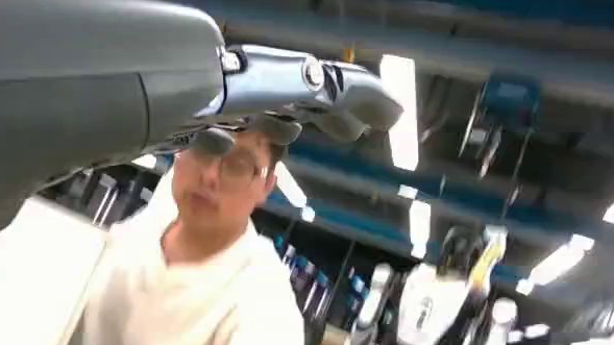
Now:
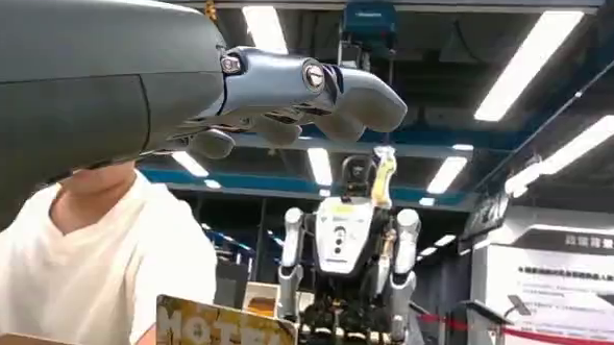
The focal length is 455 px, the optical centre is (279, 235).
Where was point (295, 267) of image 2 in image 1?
[371, 327]
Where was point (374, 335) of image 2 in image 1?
out of view
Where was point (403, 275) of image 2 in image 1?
out of view
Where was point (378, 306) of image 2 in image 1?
out of view
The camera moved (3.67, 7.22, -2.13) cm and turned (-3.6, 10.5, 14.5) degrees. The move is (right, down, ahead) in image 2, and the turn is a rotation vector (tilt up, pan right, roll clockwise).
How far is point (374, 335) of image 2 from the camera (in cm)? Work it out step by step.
In image 1: out of view, so can't triangulate
Depth by eye: about 218.9 cm
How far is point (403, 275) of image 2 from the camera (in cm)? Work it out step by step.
In image 1: out of view, so can't triangulate
Depth by eye: about 199.9 cm
